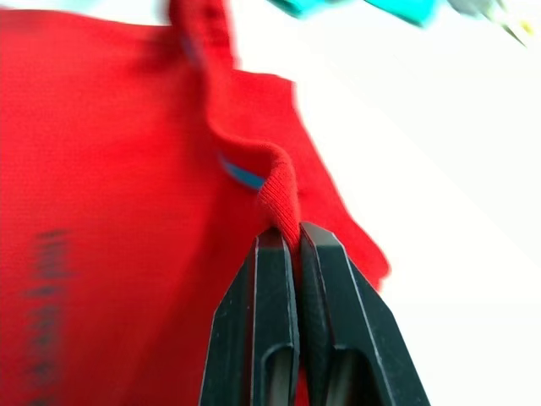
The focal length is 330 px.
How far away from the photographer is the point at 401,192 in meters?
0.205

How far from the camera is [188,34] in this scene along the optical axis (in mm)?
205

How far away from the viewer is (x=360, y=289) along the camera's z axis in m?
0.065

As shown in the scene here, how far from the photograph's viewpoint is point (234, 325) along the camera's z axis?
2.40 inches

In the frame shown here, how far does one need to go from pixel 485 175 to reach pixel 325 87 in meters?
0.139

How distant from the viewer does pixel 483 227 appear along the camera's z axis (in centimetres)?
21.1

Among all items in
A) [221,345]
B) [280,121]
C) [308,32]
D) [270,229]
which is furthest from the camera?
[308,32]

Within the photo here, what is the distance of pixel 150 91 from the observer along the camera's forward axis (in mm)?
184

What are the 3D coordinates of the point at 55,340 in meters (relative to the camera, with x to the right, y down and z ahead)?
(-0.068, 0.044, 0.103)

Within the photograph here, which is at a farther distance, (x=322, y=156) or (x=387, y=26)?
(x=387, y=26)

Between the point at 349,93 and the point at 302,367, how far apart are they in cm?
23.2

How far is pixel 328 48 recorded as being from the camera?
0.965ft

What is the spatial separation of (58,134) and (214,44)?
0.108 meters

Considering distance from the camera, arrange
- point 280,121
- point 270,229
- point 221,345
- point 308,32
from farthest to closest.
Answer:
point 308,32 → point 280,121 → point 270,229 → point 221,345

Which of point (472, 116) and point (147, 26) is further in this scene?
point (472, 116)

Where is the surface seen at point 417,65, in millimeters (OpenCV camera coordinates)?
(148, -138, 338)

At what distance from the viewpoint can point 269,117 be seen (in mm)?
189

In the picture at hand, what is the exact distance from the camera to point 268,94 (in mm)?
201

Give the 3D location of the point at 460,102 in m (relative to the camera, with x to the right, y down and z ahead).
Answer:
(0.181, -0.094, 0.318)

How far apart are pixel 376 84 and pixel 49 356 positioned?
0.925 ft

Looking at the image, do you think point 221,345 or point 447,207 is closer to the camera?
point 221,345

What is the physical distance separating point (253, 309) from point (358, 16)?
387mm

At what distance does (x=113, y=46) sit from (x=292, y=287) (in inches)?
7.72
